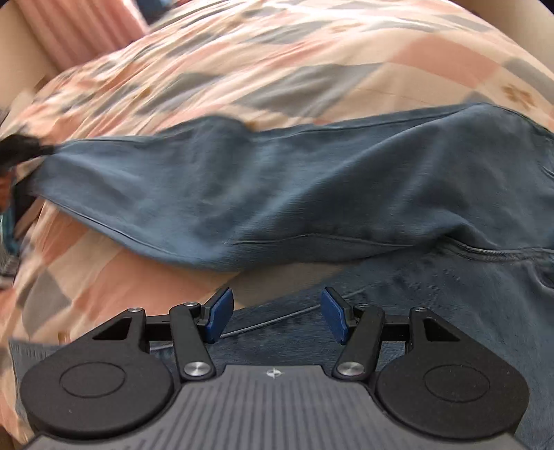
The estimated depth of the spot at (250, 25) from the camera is 49.5cm.
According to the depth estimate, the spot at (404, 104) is 24.9cm from the camera.
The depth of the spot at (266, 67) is 35.0cm.
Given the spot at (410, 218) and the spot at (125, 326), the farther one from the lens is the spot at (410, 218).
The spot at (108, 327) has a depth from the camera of 7.1cm.
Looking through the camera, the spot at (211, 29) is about 54.2cm away.
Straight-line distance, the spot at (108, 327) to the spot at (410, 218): 19.9cm.
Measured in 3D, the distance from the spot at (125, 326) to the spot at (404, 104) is 32.7cm.
